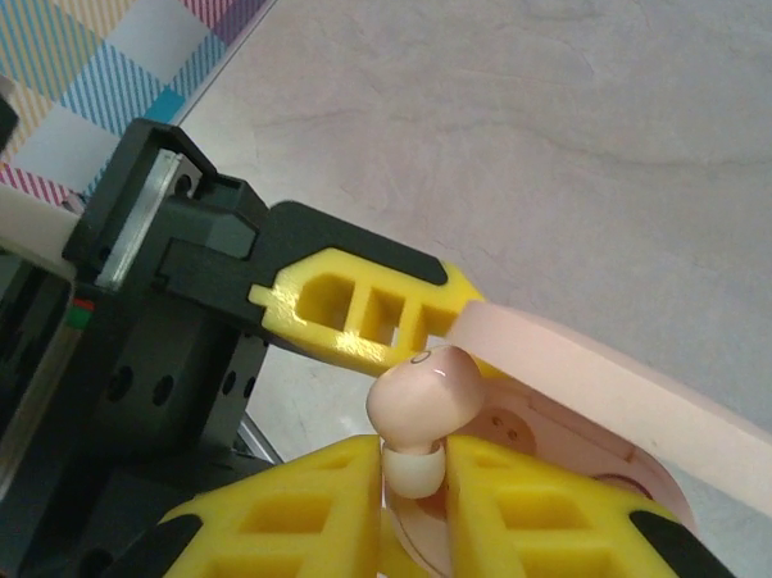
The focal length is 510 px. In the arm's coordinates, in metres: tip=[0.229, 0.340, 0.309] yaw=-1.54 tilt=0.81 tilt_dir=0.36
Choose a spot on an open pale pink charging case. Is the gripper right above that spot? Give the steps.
Open pale pink charging case: at (603, 405)
Spot straight below the gripper: (412, 462)
Offset right in the image ~ 0.033 m
Offset up in the image ~ 0.008 m
Image right, in the arm's axes = (cos(yaw), sin(yaw)) = (cos(-1.54), sin(-1.54)) = (0.031, -1.000)
Image up, in the arm's axes = (-sin(yaw), cos(yaw)) = (1.000, 0.031)
Move = offset right * image right + offset up * image up = 0.033 * (0.031, -1.000) + 0.008 * (1.000, 0.031) = (0.009, -0.033) m
Target = tip + move = (0.229, 0.340) + (0.009, -0.033) = (0.238, 0.307) m
Distance to move = sqrt(0.009**2 + (-0.033)**2) = 0.034 m
Lined up (within 0.02 m)? 0.034 >= 0.02, so no
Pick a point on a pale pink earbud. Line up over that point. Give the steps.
Pale pink earbud: at (423, 405)
Spot straight below the gripper: (412, 462)
Offset right in the image ~ 0.005 m
Offset up in the image ~ 0.010 m
Image right, in the arm's axes = (cos(yaw), sin(yaw)) = (cos(-1.54), sin(-1.54)) = (0.031, -1.000)
Image up, in the arm's axes = (-sin(yaw), cos(yaw)) = (1.000, 0.031)
Move = offset right * image right + offset up * image up = 0.005 * (0.031, -1.000) + 0.010 * (1.000, 0.031) = (0.010, -0.005) m
Target = tip + move = (0.229, 0.340) + (0.010, -0.005) = (0.239, 0.335) m
Distance to move = sqrt(0.010**2 + (-0.005)**2) = 0.011 m
Lined up already (within 0.02 m)? 0.011 < 0.02, so yes
